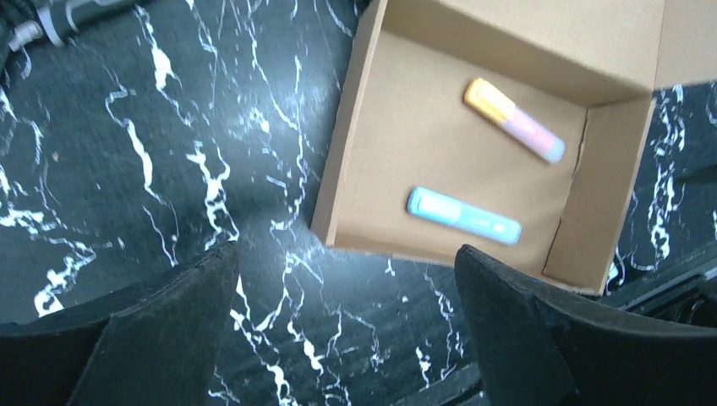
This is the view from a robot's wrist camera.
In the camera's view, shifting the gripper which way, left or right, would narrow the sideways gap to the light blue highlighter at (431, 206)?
Right
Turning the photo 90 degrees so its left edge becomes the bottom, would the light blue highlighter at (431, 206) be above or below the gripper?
Above
